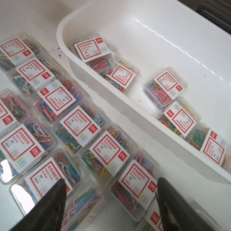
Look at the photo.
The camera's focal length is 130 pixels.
side shift to align with the tray seen at x=202, y=59 - 204 millimeters to the right
Cam-frame gripper up/down to face the tray seen at x=202, y=59 - Up
